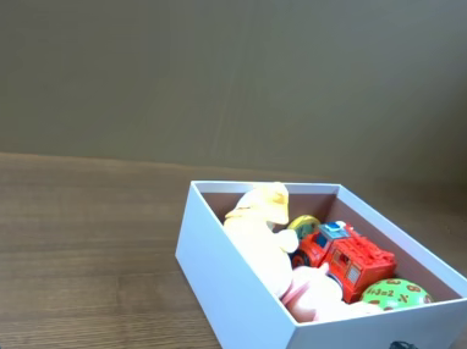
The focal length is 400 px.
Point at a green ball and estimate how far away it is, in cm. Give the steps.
Location: (394, 293)
Edges: (362, 298), (423, 289)
Apparent span = sqrt((423 - 362)^2 + (298 - 289)^2) = 62 px
Physical span: about 5.1 cm
Distance from the camera = focal length * physical span / apparent span = 400 * 5.1 / 62 = 32.9 cm
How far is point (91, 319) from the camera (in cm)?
33.3
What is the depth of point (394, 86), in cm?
69.0
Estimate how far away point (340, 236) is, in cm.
39.8
